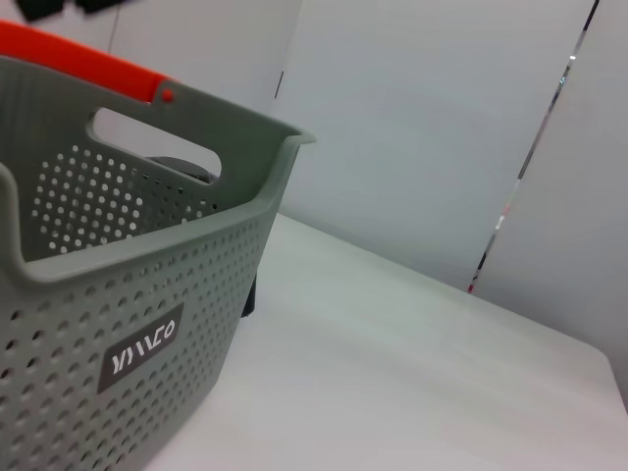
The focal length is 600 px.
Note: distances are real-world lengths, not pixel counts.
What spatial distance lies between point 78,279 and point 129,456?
140 mm

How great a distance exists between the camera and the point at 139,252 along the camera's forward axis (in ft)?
0.70

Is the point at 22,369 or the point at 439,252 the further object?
the point at 439,252

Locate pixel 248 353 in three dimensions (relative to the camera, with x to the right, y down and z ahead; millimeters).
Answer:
(-47, 93, 484)

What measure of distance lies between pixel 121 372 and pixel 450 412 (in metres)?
0.34

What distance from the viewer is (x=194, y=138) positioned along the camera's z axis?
0.43m

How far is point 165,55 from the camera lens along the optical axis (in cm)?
66.5

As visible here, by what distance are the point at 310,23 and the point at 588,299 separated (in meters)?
0.57

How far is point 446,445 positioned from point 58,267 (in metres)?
0.36

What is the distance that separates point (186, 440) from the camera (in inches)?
14.34

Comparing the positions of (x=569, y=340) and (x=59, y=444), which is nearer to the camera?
(x=59, y=444)

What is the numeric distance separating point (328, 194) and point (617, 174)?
40.5 centimetres

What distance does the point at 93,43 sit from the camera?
0.56 m

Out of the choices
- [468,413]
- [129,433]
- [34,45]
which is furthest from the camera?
[468,413]

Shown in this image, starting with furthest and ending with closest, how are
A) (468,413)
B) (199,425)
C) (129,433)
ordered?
1. (468,413)
2. (199,425)
3. (129,433)

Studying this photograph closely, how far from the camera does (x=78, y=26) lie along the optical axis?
21.20 inches

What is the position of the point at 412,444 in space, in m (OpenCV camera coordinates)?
(0.077, 0.150, 0.442)

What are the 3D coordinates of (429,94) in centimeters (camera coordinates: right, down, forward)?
(17.6, -20.9, 86.6)

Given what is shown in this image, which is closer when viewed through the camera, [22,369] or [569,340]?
[22,369]

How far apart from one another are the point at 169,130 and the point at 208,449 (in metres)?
0.23

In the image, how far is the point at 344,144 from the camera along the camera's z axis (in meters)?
0.92

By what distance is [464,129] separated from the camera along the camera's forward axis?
859 mm

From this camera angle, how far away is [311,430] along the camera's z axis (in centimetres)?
41.5
